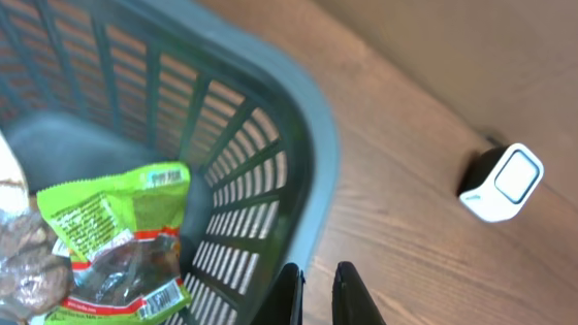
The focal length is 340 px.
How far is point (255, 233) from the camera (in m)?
0.249
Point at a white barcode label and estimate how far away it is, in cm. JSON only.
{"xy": [165, 296], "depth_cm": 32.2}
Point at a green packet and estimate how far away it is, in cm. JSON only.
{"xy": [113, 216], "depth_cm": 34.3}
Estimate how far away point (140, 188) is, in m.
0.363
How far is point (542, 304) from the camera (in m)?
0.650
